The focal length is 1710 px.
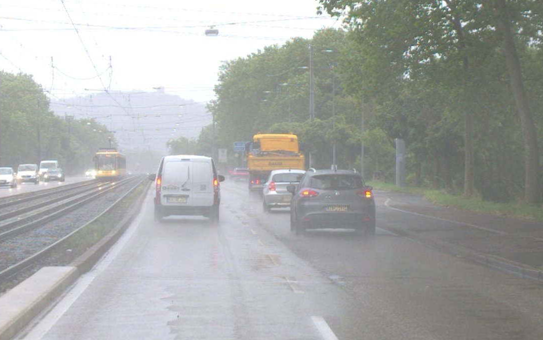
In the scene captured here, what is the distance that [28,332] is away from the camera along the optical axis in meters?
14.8

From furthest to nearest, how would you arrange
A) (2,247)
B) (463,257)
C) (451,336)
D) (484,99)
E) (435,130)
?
(435,130) > (484,99) > (2,247) > (463,257) > (451,336)

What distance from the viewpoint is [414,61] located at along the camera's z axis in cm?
5361

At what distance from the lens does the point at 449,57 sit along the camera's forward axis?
59020 mm

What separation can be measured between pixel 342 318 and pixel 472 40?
123 ft

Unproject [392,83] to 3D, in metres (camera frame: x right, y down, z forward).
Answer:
(3.71, -2.63, 52.81)

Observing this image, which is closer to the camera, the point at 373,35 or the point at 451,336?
the point at 451,336

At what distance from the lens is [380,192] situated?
118ft

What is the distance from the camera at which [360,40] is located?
185ft

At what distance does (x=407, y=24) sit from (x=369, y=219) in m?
17.3

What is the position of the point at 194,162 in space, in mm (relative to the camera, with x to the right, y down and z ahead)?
(-2001, -179, 44408)

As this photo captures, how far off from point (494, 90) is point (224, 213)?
16.7 metres

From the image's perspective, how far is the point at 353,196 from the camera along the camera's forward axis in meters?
35.9

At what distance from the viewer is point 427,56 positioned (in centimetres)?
5552

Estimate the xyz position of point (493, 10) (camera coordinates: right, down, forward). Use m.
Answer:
(6.19, -4.41, 47.97)

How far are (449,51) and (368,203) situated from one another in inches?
842

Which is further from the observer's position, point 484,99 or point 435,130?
point 435,130

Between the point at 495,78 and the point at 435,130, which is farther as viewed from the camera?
the point at 435,130

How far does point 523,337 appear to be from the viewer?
1546 cm

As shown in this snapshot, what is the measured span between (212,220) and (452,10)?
28.5ft

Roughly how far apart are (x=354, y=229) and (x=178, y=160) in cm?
918

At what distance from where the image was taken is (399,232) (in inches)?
1598

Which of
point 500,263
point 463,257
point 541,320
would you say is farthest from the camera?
point 463,257
